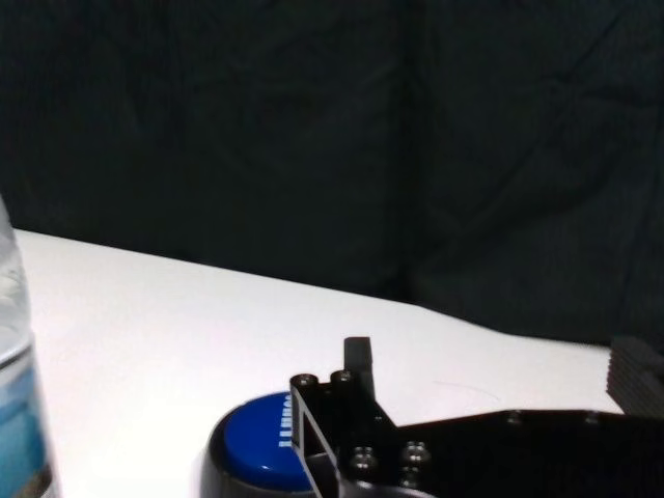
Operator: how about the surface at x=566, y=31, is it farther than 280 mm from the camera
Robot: yes
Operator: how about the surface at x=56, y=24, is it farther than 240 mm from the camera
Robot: yes
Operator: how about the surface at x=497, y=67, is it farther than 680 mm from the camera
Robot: no
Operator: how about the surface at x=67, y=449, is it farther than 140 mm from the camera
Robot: yes
